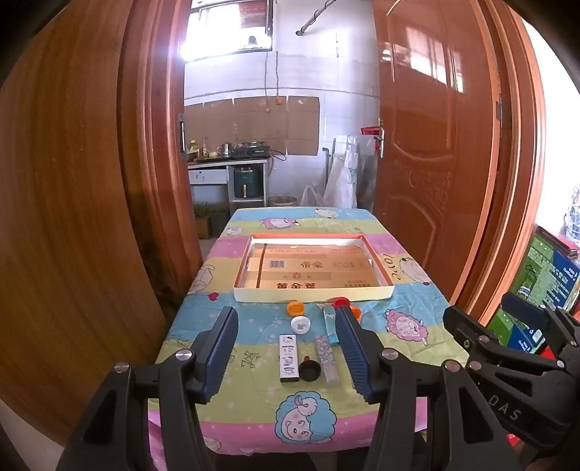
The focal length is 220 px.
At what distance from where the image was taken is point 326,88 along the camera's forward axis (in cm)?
182.7

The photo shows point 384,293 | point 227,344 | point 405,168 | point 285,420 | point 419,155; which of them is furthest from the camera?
point 405,168

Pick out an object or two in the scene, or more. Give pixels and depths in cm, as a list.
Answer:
- orange cap (295, 308): 37.2 cm
- black cap (309, 371): 26.4 cm
- kitchen counter (228, 163): 171.1 cm
- shallow cardboard tray (312, 298): 38.8 cm
- glittery bar (327, 358): 27.1 cm
- white Hello Kitty case (289, 358): 28.0 cm

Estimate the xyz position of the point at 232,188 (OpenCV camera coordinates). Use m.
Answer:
(-0.505, -0.585, 1.906)

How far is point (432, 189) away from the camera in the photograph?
725 millimetres

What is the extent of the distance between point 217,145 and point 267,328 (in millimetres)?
2280

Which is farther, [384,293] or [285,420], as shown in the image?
[384,293]

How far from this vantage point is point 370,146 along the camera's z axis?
1.88m

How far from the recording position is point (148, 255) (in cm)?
34.5

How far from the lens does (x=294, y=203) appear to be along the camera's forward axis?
214.7 cm

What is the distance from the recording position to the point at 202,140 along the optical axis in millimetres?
2054

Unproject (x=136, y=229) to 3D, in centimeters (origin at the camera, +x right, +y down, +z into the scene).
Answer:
(-27.0, -4.3, 32.7)

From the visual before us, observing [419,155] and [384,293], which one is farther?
[419,155]

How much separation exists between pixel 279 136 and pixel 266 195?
2.236 feet

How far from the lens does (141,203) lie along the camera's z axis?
309 mm

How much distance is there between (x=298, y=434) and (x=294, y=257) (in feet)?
1.26

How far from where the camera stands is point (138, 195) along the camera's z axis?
0.989ft

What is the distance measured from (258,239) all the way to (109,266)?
0.40 metres
